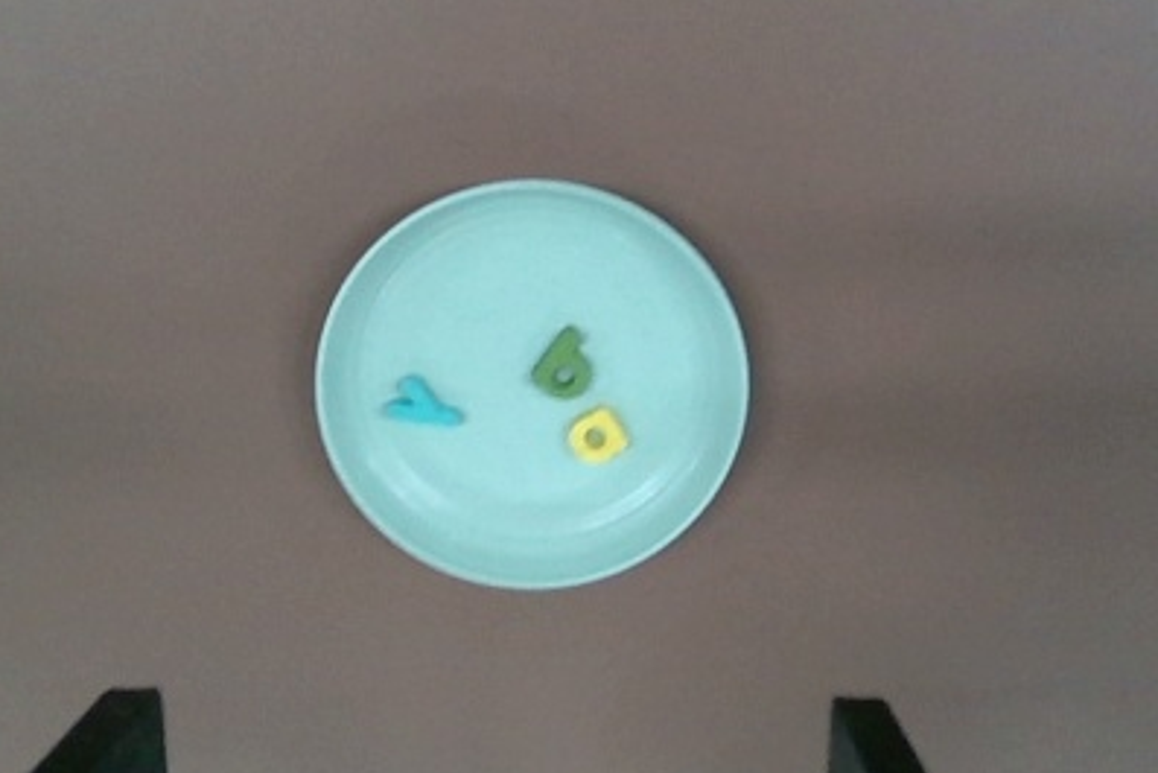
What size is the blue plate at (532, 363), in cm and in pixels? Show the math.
Real size ≈ 19.9 cm
Edges: (316, 385), (748, 385)
Size in pixels = 748 − 316 = 432 px
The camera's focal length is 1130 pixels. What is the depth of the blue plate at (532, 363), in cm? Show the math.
Depth = focal length × real size / size in pixels = 1130 × 19.9 / 432 = 52.1 cm
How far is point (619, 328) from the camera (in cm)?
53.2
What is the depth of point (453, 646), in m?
0.585
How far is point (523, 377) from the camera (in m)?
0.539
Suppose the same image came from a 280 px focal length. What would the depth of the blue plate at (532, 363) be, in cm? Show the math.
Depth = focal length × real size / size in pixels = 280 × 19.9 / 432 = 12.9 cm
